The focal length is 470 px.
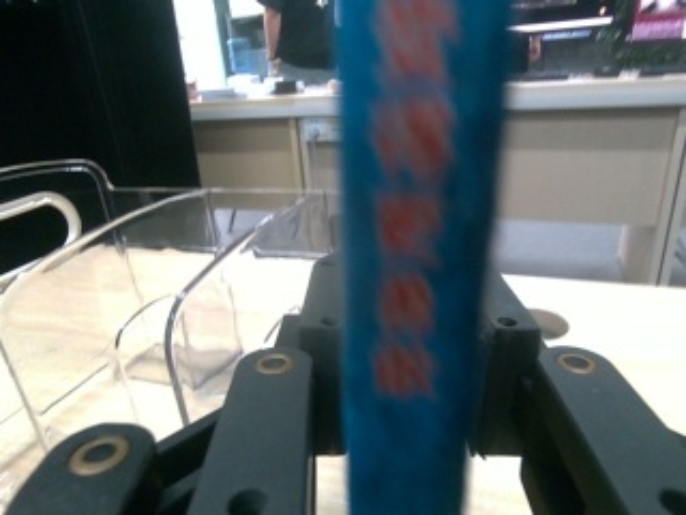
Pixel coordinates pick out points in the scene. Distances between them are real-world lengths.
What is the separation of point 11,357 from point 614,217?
1.523 meters

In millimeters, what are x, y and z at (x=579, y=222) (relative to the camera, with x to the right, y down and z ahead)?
(734, -109, 1416)

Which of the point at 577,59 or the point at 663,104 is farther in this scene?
the point at 577,59

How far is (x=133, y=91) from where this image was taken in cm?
126.0

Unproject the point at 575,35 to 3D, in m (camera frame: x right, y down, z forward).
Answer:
(0.765, -0.730, 1.498)

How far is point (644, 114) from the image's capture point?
1226 mm

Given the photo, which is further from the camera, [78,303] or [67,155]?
[67,155]

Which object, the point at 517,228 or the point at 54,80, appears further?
the point at 517,228

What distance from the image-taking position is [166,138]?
4.435ft

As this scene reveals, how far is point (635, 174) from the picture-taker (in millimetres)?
1297

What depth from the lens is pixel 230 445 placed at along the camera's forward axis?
0.180 feet

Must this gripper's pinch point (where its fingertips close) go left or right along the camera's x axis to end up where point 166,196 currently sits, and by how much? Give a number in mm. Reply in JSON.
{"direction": "left", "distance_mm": 118}

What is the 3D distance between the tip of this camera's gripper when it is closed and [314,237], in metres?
0.162

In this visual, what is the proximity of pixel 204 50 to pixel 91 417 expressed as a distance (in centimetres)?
202.3

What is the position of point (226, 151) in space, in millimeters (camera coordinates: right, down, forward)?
(-425, -388, 1715)

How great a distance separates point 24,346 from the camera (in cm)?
19.7

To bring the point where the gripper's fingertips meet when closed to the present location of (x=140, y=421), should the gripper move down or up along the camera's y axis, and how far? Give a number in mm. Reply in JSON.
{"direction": "down", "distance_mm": 91}

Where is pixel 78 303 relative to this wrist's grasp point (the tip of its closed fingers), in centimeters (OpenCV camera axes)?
(-14.1, 1.6, 11.8)

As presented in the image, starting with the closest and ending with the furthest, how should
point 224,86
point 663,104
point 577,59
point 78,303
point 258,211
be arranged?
1. point 78,303
2. point 258,211
3. point 663,104
4. point 577,59
5. point 224,86

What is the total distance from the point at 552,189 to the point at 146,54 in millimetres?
1223

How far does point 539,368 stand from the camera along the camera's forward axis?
72 mm

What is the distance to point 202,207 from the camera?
0.891 ft

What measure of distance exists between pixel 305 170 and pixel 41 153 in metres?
0.751

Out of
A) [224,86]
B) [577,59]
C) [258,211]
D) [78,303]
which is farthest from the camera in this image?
[224,86]

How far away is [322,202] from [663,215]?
1.404m

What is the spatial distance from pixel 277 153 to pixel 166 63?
0.455 m

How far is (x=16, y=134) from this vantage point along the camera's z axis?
1.172m
